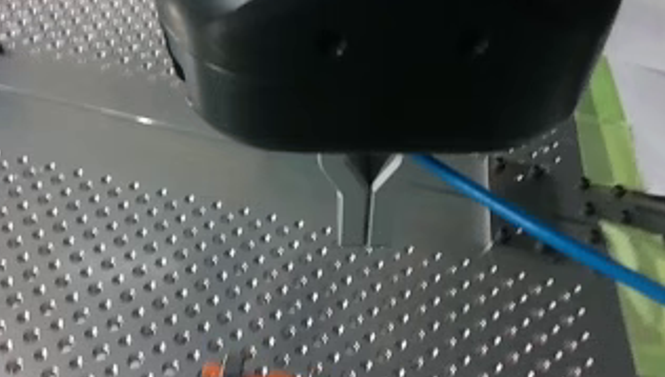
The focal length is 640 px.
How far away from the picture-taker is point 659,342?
0.432 m

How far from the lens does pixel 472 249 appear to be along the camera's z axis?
1.521 ft

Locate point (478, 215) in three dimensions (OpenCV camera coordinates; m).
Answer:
(0.111, 0.021, 0.488)

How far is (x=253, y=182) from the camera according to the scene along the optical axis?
18.62 inches

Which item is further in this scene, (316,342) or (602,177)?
(602,177)

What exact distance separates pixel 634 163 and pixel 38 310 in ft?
1.599

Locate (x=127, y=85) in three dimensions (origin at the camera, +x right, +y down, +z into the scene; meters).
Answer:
(-0.169, -0.085, 0.527)

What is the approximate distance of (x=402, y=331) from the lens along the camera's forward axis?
15.83 inches

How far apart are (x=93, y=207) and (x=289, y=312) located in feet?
0.502

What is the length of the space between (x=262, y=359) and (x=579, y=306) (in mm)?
223

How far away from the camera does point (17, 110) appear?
0.483 m

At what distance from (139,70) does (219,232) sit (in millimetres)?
191

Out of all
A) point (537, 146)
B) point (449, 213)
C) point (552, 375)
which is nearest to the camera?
point (552, 375)

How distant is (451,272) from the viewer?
0.447 metres

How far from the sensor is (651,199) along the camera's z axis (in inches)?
21.34

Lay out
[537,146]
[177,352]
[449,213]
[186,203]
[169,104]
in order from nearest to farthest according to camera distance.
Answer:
[177,352], [186,203], [449,213], [169,104], [537,146]

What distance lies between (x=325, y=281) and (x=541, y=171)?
22.2cm

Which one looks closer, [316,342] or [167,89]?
[316,342]

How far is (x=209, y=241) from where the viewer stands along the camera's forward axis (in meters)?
0.427

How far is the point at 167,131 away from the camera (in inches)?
19.55

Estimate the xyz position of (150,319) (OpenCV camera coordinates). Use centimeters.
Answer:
(-10.8, 7.8, 37.8)

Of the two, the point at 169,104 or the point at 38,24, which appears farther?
the point at 38,24

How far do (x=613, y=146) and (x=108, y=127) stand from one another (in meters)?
0.433
